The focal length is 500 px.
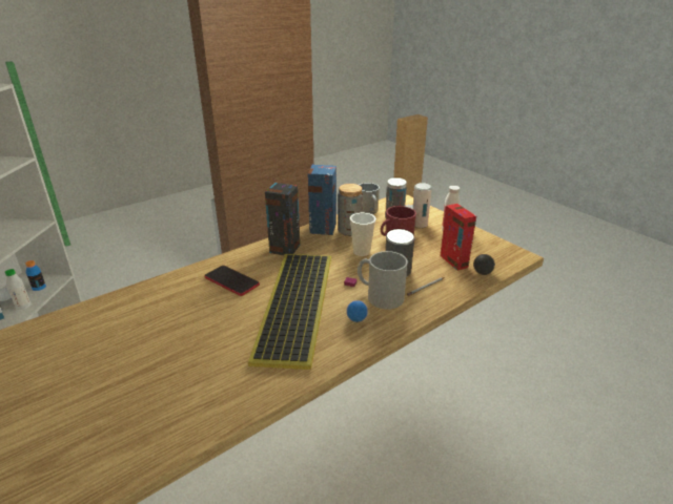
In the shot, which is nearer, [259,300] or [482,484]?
[259,300]

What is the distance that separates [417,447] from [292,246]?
3.441 ft

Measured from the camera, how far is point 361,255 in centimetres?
140.1

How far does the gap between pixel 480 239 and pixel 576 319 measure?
58.10 inches

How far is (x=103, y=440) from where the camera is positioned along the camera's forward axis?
0.869 meters

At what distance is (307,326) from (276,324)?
2.78 inches

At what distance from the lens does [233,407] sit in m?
0.929

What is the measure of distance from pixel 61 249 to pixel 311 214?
113.9 cm

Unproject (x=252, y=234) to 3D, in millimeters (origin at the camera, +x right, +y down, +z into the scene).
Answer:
(-465, -97, 2776)

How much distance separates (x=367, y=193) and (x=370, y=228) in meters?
0.267

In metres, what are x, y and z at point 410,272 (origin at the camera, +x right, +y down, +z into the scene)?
(0.197, 0.054, 1.310)

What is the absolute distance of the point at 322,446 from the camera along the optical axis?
6.366 feet

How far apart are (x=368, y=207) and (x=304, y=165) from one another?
1.267m

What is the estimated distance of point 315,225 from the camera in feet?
4.911

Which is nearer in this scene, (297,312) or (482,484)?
(297,312)

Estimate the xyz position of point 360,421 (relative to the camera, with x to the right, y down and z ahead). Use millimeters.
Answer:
(99, 702, 2044)

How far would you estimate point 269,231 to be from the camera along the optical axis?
137.7 cm

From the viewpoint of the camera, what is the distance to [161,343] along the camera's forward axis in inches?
42.69

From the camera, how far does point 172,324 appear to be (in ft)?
3.739

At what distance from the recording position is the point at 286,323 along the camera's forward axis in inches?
43.90
